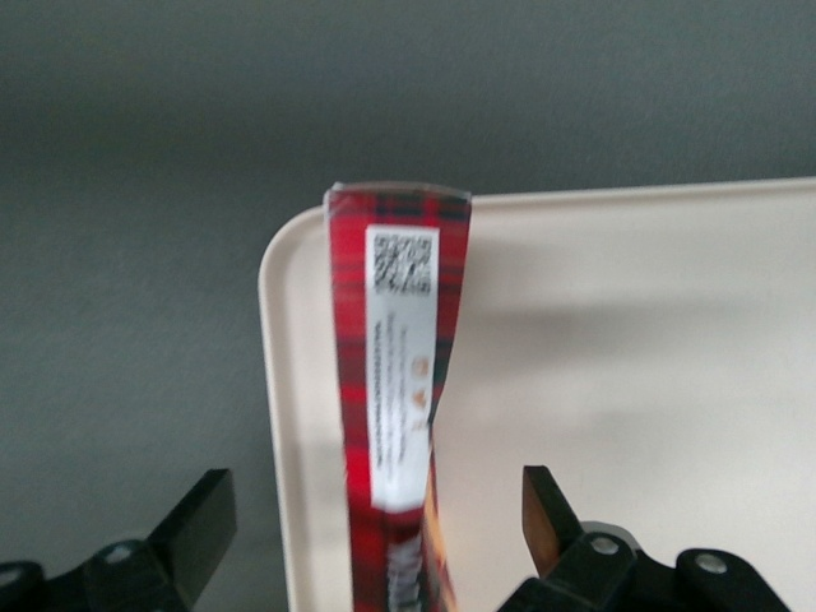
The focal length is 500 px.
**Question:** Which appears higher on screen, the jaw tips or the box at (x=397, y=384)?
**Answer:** The box at (x=397, y=384).

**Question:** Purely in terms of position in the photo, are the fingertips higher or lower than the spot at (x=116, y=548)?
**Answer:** Higher.

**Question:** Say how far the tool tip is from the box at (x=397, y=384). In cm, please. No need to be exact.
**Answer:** 5 centimetres.

